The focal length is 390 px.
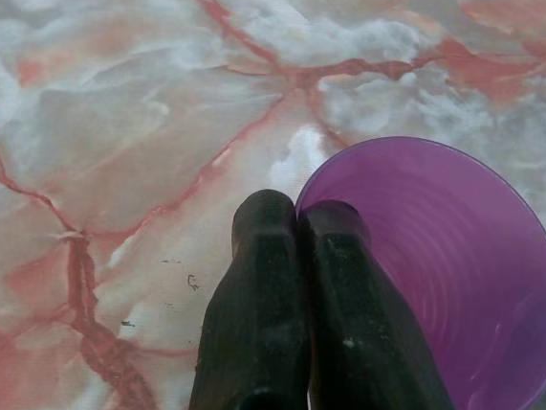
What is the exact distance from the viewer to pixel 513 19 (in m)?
0.280

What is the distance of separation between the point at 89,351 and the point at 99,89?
140mm

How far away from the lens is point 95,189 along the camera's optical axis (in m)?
0.191

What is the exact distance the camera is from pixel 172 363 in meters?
0.163

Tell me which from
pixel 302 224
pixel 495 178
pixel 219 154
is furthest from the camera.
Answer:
pixel 219 154

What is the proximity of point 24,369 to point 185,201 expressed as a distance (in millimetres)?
97

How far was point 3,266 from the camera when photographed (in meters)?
0.171

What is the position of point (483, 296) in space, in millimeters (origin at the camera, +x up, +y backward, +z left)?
(-28, -121, -66)

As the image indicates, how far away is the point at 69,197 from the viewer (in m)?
0.188

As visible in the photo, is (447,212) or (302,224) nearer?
(302,224)

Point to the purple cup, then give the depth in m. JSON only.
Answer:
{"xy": [438, 272], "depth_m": 0.135}

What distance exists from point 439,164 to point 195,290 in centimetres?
11.6

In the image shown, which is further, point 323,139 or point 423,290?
point 323,139

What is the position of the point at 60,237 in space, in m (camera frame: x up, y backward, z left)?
(-0.015, -0.179, 0.100)

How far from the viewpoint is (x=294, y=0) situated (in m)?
0.263

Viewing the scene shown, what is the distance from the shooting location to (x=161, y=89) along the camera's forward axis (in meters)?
0.220

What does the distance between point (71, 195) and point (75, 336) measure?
6.7 centimetres

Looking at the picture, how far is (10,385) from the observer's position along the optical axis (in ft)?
0.504
